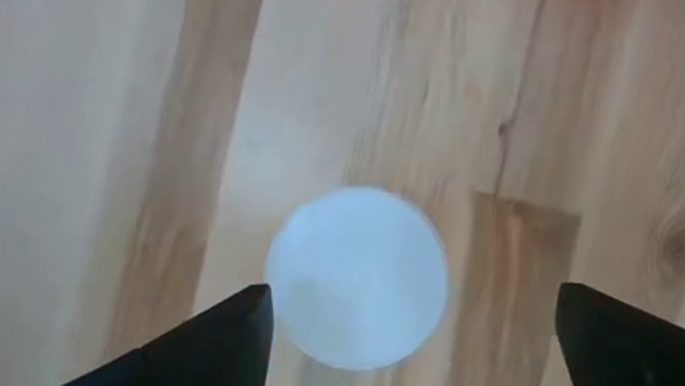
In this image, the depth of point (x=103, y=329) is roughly 20.1 centimeters.
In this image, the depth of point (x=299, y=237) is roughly 12.8 centimeters.
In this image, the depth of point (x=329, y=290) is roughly 12.6 centimeters.
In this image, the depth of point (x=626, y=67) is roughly 18.5 centimeters.
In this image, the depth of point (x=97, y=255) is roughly 20.1 centimeters.
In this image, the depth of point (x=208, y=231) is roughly 19.8 centimeters.
